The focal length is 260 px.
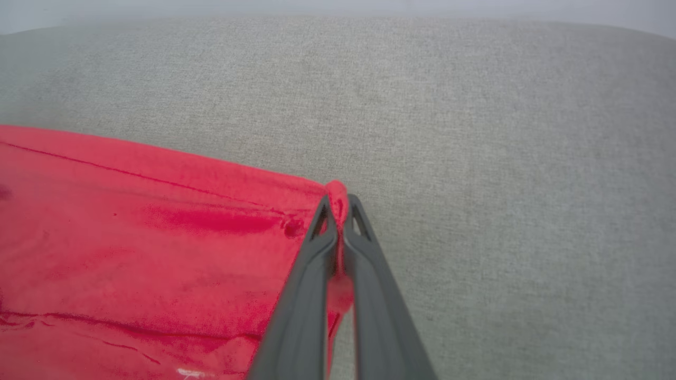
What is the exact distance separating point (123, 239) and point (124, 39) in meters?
0.27

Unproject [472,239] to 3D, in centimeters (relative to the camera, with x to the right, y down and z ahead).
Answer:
(9.0, 3.6, 17.0)

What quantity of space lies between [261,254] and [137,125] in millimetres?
183

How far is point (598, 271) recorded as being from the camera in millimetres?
156

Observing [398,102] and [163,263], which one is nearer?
[163,263]

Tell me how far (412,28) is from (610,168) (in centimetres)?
20.5

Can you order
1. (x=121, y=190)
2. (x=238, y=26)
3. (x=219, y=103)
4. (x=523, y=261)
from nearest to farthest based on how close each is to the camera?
(x=523, y=261), (x=121, y=190), (x=219, y=103), (x=238, y=26)

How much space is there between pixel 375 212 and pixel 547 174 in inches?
4.99

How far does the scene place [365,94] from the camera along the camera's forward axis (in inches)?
8.73

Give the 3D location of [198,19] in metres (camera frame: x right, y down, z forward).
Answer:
(-0.164, -0.199, 0.301)

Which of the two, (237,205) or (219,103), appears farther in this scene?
(219,103)

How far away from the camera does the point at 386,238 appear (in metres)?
0.17

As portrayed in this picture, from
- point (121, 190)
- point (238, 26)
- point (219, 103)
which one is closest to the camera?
point (121, 190)

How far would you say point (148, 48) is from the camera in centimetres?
29.0

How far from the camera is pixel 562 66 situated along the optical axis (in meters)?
0.22

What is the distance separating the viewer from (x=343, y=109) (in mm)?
218

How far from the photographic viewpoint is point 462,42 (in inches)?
9.40

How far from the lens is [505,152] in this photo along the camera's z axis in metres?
0.19

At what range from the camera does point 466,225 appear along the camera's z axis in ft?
0.57

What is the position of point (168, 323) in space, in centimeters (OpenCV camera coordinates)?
(-11.5, 9.4, 17.2)

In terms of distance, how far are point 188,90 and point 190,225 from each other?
141mm

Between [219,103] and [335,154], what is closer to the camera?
[335,154]

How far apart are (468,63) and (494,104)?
0.161ft
